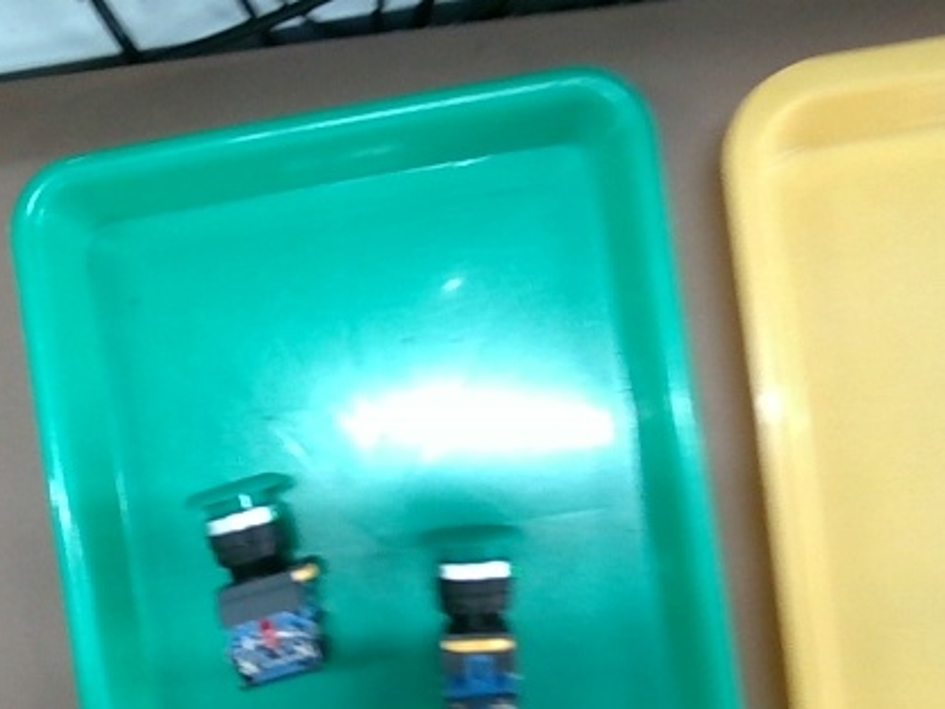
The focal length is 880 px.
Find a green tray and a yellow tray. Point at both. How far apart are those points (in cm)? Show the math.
Green tray: pixel (400, 305), depth ~ 35.8 cm
Yellow tray: pixel (932, 192), depth ~ 34.4 cm
Difference in the image plane ~ 21.4 cm
Depth difference = 35.8 - 34.4 = 1.4 cm
Distance = sqrt(difference in the image plane**2 + depth difference**2) = sqrt(21.4**2 + 1.4**2) = 21.4 cm
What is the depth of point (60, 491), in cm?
34.4
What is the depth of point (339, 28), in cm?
36.2
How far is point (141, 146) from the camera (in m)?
0.34
